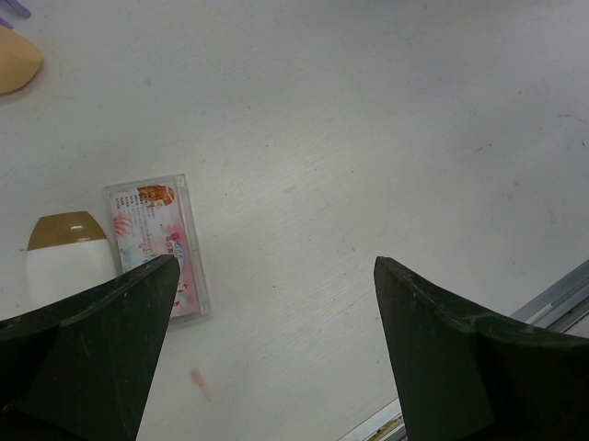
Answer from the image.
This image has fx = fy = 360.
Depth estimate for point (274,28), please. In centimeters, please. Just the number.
33.8

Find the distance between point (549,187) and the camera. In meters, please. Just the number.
0.372

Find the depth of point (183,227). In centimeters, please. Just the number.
28.9

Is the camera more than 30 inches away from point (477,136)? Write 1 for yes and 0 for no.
0

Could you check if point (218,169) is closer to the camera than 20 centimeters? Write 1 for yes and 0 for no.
0

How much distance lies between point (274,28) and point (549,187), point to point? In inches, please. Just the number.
12.7

